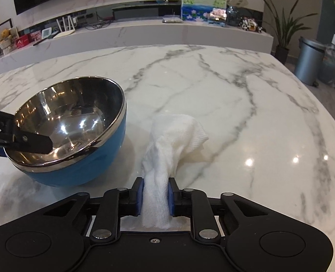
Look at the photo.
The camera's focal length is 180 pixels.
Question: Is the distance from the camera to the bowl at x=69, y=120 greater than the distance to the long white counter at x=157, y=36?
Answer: No

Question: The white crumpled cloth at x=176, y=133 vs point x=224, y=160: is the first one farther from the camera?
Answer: No

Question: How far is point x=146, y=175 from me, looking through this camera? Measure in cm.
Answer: 13.4 centimeters

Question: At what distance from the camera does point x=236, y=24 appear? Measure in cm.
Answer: 127.1 centimeters

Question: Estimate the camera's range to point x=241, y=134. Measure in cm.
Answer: 22.7 centimeters

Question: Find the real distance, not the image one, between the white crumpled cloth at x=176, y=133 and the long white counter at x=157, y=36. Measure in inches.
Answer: 52.9 inches

